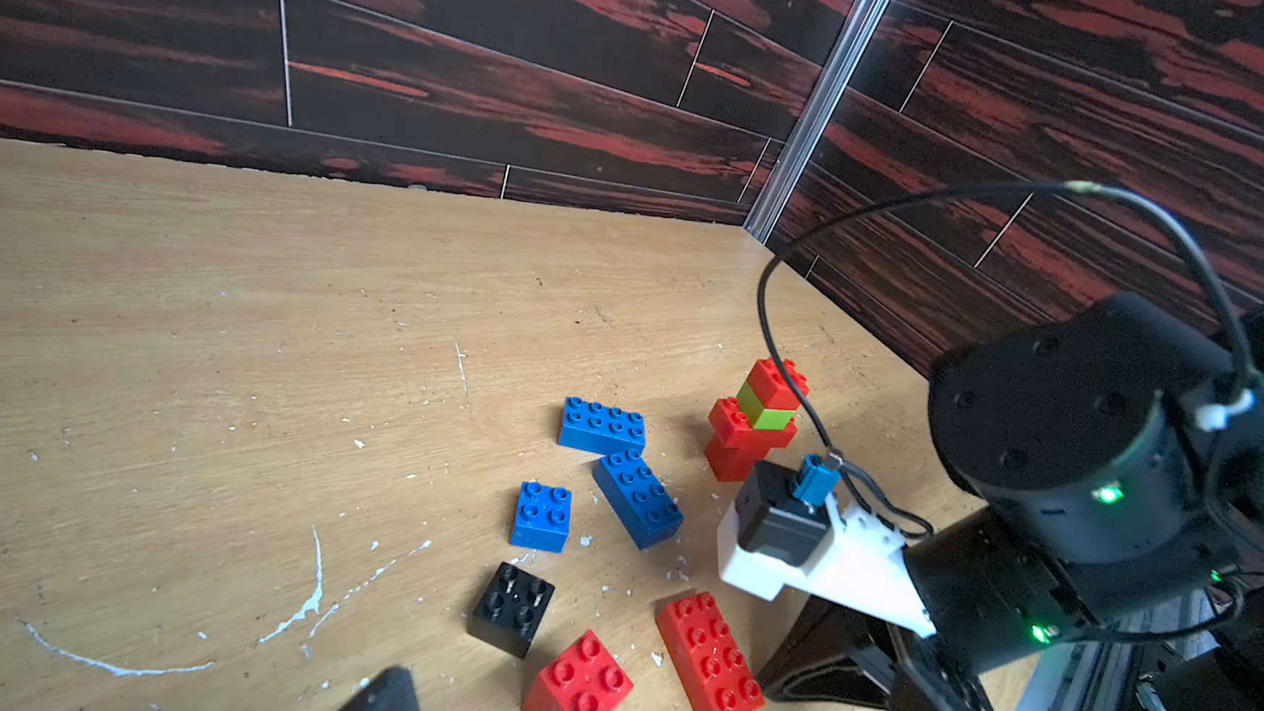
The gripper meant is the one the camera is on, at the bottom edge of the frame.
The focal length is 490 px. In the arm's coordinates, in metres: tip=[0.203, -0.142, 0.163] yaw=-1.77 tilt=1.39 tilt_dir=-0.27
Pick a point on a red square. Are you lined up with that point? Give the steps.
Red square: at (583, 686)
Spot straight below the gripper: below the picture
Error right in the picture ≈ 0.020 m
Error up in the picture ≈ 0.053 m
Picture right, in the arm's axes = (cos(yaw), sin(yaw)) = (cos(-1.77), sin(-1.77)) = (-0.198, -0.980)
Picture up, in the arm's axes = (-sin(yaw), cos(yaw)) = (0.980, -0.198)
Move = error right * picture right + error up * picture up = 0.020 * (-0.198, -0.980) + 0.053 * (0.980, -0.198) = (0.048, -0.030) m
Target = tip + move = (0.203, -0.142) + (0.048, -0.030) = (0.251, -0.172) m
Length of the move = sqrt(0.048^2 + (-0.030)^2) = 0.057 m
Lined up (within 0.02 m)? 0.057 >= 0.02, so no
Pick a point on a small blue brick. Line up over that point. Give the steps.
Small blue brick: at (641, 502)
Spot straight below the gripper: below the picture
Error right in the picture ≈ 0.051 m
Error up in the picture ≈ 0.170 m
Picture right, in the arm's axes = (cos(yaw), sin(yaw)) = (cos(-1.77), sin(-1.77)) = (-0.198, -0.980)
Picture up, in the arm's axes = (-sin(yaw), cos(yaw)) = (0.980, -0.198)
Move = error right * picture right + error up * picture up = 0.051 * (-0.198, -0.980) + 0.170 * (0.980, -0.198) = (0.157, -0.084) m
Target = tip + move = (0.203, -0.142) + (0.157, -0.084) = (0.360, -0.226) m
Length of the move = sqrt(0.157^2 + (-0.084)^2) = 0.178 m
Lined up to begin with (within 0.02 m)? 0.178 >= 0.02, so no
